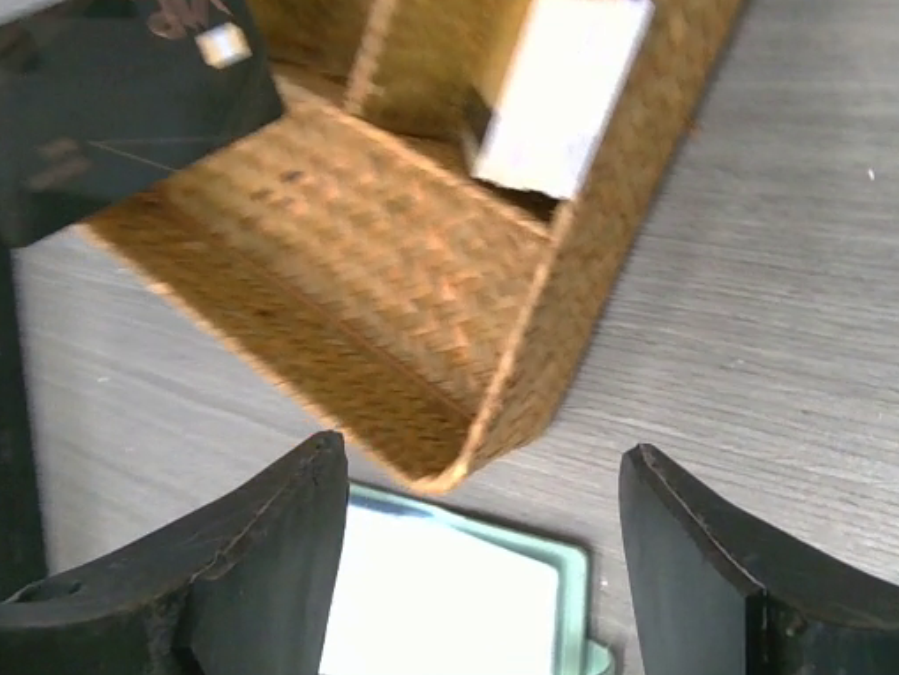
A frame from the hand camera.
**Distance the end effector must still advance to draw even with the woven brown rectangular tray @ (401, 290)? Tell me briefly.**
Around 0.151 m to go.

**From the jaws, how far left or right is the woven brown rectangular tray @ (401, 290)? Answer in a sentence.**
That's 0.038 m left.

